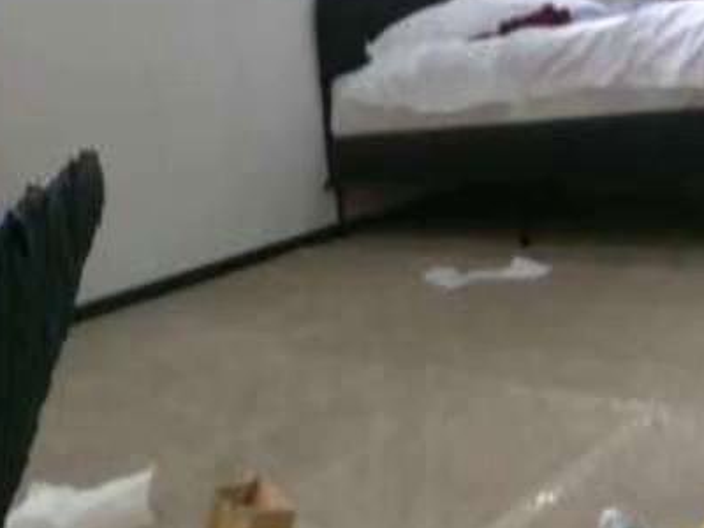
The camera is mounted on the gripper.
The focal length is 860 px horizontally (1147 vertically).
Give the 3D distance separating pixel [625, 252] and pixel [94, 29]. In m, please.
1.86m
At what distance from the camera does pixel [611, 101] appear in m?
2.63m
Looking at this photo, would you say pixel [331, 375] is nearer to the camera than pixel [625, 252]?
yes
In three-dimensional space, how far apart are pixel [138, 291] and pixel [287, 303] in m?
0.63m
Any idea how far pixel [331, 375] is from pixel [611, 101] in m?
1.20m
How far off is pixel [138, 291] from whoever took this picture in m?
3.05m
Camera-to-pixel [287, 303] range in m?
2.74m
